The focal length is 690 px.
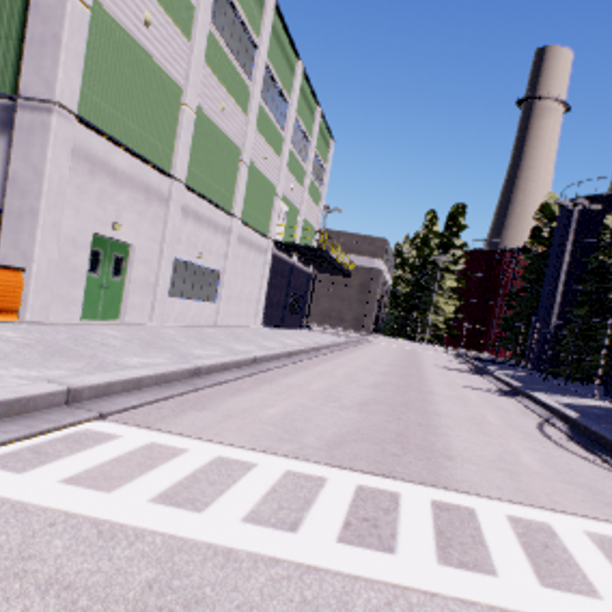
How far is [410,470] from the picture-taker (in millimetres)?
7513

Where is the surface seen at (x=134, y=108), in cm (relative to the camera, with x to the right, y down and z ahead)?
(-498, -559, 2093)

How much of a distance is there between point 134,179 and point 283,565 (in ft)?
62.4

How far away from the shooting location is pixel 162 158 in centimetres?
2350

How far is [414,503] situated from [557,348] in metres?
39.3

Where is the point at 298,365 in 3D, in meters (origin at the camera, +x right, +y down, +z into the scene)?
(-0.21, 1.79, 19.55)

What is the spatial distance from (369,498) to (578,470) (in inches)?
189

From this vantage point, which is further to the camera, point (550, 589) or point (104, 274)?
point (104, 274)

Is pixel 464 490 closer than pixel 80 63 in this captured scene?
Yes

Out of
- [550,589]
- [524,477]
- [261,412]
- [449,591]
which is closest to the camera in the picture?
[449,591]

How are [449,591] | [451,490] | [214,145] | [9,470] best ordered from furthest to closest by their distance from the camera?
[214,145], [451,490], [9,470], [449,591]

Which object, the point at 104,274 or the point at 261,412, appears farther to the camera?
the point at 104,274

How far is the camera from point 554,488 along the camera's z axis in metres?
7.91

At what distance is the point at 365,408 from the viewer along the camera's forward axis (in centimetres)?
1238

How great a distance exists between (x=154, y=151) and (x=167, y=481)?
1871cm

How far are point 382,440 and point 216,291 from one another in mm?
23681

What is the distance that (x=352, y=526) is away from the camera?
5077mm

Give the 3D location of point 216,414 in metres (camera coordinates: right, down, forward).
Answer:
(-1.18, 1.48, 9.03)

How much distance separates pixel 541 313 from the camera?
164 ft

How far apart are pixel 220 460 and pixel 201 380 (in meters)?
5.39

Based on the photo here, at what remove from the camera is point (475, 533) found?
17.9ft

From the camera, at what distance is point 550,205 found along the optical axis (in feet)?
194

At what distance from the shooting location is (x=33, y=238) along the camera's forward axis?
1643 cm
